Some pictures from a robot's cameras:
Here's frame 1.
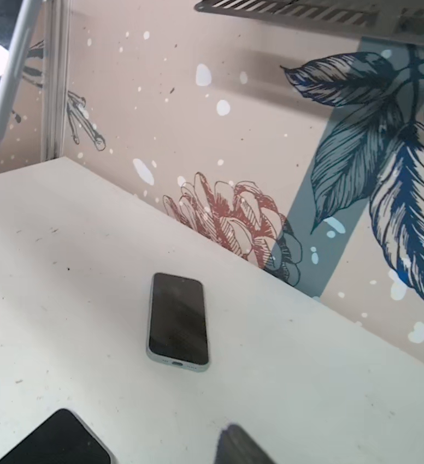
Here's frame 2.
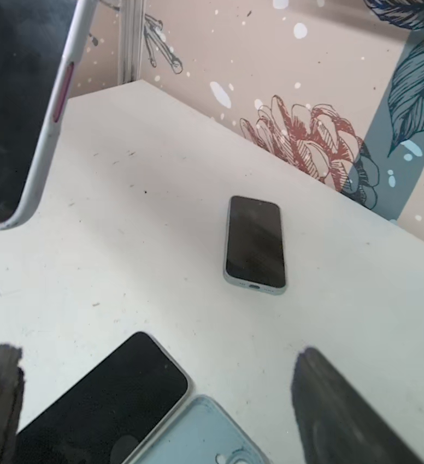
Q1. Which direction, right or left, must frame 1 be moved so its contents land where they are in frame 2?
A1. right

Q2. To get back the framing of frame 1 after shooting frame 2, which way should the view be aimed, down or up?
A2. up

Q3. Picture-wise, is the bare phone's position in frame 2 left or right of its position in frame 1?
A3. right

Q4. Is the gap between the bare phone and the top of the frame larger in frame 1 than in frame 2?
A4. yes

